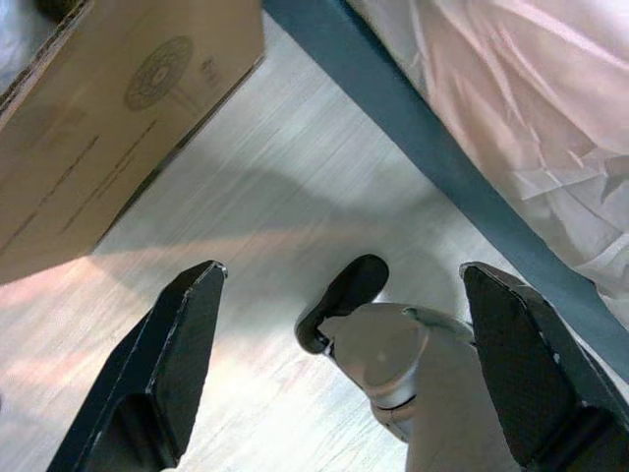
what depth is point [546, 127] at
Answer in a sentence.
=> The estimated depth of point [546, 127] from the camera is 30.9 centimeters.
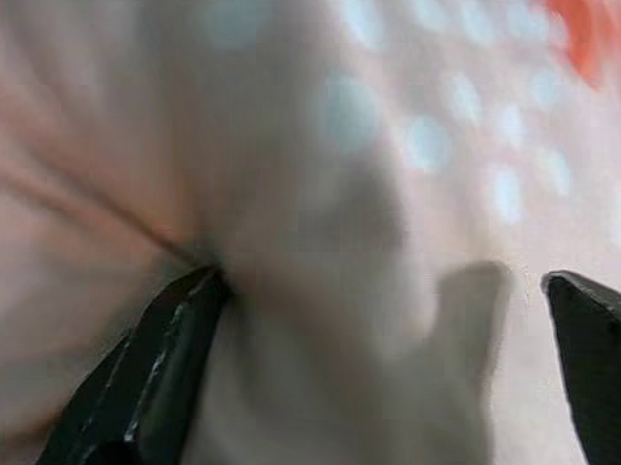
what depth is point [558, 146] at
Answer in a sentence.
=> The estimated depth of point [558, 146] from the camera is 13.8 centimeters.
